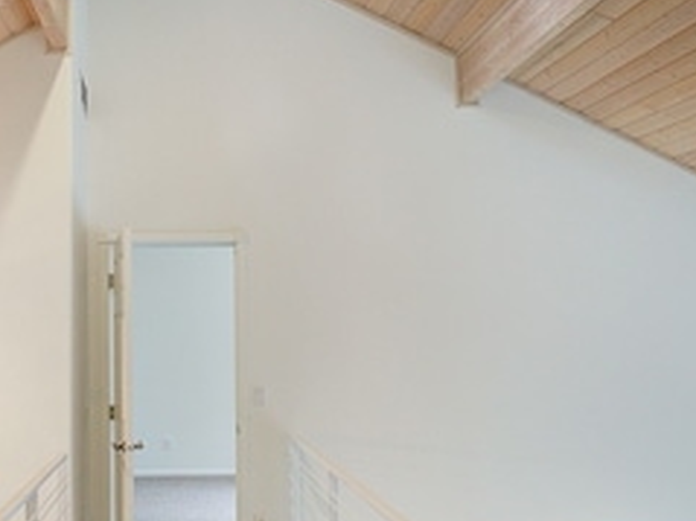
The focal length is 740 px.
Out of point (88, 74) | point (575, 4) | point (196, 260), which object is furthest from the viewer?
point (196, 260)

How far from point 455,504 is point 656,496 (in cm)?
117

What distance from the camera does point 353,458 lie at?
4.48m

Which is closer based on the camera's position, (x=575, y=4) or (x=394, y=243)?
(x=575, y=4)

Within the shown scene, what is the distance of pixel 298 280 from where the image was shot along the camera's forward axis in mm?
4553

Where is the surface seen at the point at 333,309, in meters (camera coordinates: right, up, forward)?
(-0.13, -0.32, 4.57)

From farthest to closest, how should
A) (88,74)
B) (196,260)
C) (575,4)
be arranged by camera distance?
(196,260) → (88,74) → (575,4)

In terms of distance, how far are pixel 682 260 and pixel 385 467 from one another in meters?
2.14

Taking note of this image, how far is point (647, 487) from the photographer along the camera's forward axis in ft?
15.7

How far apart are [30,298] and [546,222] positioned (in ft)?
10.0

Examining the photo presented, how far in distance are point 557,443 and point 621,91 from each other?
2.01 metres

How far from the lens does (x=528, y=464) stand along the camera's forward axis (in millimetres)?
4675

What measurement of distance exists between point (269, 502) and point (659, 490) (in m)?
2.29

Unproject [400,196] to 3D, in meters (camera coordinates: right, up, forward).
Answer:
(0.26, 0.36, 4.73)

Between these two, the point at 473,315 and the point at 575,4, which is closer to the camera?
the point at 575,4

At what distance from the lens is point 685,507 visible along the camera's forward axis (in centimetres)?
479

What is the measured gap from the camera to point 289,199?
460 cm

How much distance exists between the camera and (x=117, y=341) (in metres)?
3.62

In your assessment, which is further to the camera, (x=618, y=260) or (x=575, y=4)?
(x=618, y=260)

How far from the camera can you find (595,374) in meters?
4.81

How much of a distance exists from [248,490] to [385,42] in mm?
2845

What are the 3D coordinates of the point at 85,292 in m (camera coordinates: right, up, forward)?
(-1.57, -0.19, 4.20)

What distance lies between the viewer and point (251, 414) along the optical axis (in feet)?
14.4
